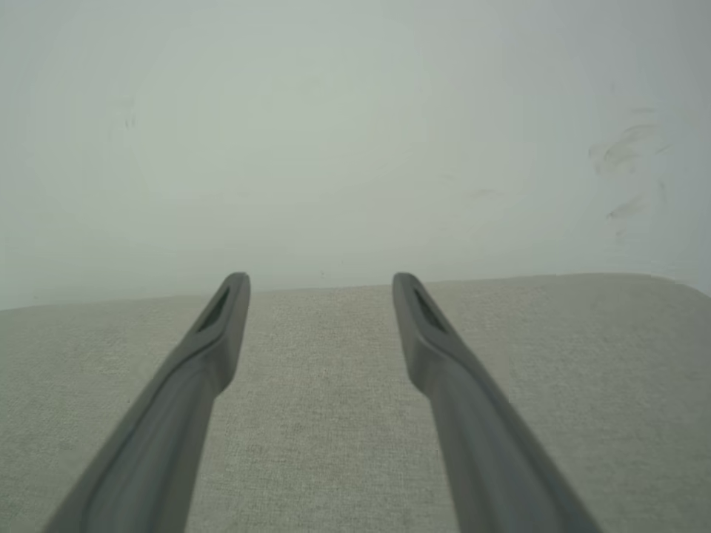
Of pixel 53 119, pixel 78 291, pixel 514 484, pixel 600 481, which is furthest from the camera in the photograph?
pixel 78 291

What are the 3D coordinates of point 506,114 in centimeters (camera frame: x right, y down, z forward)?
(21.2, -21.5, 52.7)

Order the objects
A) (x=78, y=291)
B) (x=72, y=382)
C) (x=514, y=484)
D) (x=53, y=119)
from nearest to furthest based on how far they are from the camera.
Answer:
1. (x=514, y=484)
2. (x=72, y=382)
3. (x=53, y=119)
4. (x=78, y=291)

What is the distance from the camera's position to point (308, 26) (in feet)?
1.588

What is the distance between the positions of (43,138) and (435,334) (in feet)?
2.515

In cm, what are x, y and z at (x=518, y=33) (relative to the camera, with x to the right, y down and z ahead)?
(21.3, -30.6, 48.5)

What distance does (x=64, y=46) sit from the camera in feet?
1.622

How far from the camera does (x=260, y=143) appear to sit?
55.1 centimetres

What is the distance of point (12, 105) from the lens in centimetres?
53.3

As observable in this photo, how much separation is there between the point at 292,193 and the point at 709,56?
59.9 cm

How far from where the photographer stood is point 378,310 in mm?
415

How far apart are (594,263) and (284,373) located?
0.546 m

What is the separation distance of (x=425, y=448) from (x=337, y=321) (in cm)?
17.1

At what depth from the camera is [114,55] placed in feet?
1.642

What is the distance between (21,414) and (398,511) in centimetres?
34.3

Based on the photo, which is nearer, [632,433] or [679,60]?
[632,433]

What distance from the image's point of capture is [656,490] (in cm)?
21.9

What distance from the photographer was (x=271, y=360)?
1.118 feet

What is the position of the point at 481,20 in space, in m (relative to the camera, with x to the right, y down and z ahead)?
(0.164, -0.323, 0.479)

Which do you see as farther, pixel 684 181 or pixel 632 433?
pixel 684 181

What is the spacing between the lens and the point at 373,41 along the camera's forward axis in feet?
1.612

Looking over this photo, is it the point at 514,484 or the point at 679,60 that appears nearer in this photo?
the point at 514,484

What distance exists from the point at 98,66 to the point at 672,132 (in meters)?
0.849
